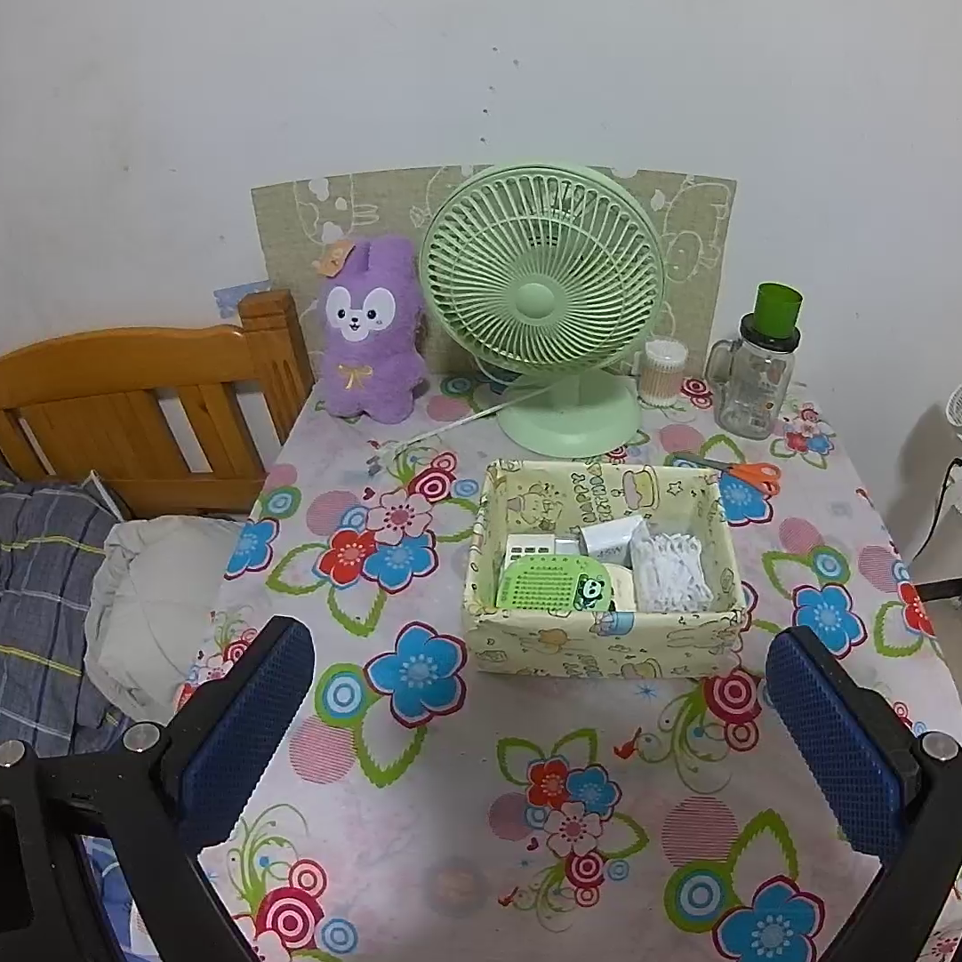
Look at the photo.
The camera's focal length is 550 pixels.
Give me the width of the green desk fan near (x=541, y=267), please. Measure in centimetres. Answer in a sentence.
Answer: The width of the green desk fan near (x=541, y=267) is 21.2 centimetres.
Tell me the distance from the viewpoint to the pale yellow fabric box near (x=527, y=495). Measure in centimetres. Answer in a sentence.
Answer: In this image, the depth of the pale yellow fabric box near (x=527, y=495) is roughly 48.1 centimetres.
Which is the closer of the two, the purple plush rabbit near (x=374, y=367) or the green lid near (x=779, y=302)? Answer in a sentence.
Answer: From the camera's viewpoint, the closer of the purple plush rabbit near (x=374, y=367) and the green lid near (x=779, y=302) is the green lid.
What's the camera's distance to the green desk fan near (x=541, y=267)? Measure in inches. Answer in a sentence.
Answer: The green desk fan near (x=541, y=267) appears at a camera distance of 16.6 inches.
